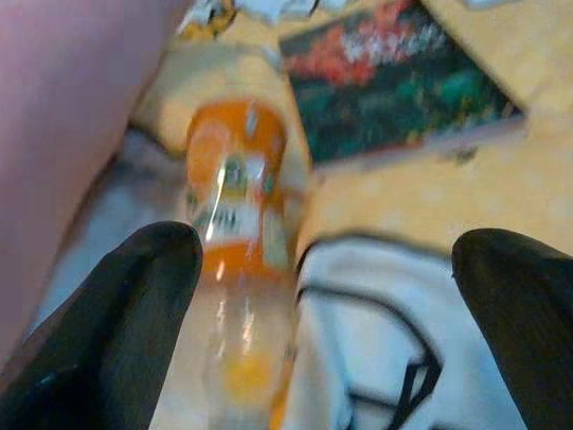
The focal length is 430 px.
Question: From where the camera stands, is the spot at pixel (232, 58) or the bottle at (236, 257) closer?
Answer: The bottle at (236, 257).

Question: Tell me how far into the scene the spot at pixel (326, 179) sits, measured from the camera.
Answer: About 10.4 inches from the camera.

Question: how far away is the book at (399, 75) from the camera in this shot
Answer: 12.6 inches, roughly.

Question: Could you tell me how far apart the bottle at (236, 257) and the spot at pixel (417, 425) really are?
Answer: I'd say 4.2 inches.

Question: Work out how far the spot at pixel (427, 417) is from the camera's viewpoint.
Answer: It's roughly 7.2 inches from the lens.

